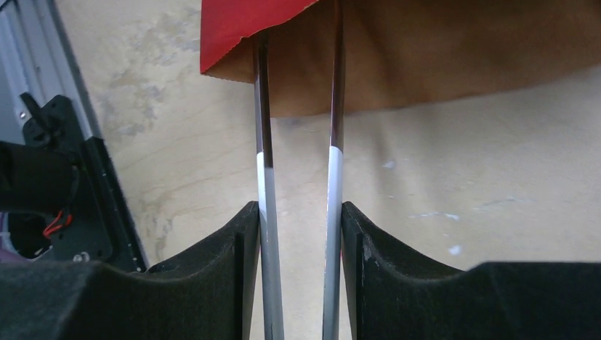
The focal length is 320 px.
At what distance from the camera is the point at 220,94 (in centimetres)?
28.6

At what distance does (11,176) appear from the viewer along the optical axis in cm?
25.9

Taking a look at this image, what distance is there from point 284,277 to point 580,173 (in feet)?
0.670

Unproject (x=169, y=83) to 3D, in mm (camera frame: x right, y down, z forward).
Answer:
(-129, -85, 310)

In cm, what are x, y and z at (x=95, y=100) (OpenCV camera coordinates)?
(-22.6, -7.6, 34.5)

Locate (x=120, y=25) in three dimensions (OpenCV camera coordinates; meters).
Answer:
(-0.200, -0.161, 0.349)

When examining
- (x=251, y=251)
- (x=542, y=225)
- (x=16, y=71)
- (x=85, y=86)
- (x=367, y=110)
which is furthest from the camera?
(x=16, y=71)

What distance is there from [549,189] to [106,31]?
0.443m

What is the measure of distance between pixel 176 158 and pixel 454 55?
0.798 feet

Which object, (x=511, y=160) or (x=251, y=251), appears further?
(x=511, y=160)

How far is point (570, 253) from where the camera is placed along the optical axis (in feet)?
0.589

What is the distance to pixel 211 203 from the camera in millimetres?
271

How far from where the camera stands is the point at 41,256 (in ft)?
1.061

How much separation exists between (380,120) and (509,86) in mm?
85

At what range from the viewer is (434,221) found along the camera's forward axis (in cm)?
20.8

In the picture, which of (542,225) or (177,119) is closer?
(542,225)

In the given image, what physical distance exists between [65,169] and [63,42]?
184 millimetres

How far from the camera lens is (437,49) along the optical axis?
215 millimetres

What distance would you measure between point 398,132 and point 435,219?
0.215 feet

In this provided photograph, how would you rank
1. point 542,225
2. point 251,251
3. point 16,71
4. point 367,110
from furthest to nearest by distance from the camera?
point 16,71
point 367,110
point 542,225
point 251,251

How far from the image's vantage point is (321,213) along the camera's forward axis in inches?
9.29

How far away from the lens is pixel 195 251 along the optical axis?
0.087 meters

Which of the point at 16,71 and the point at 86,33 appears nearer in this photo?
the point at 86,33
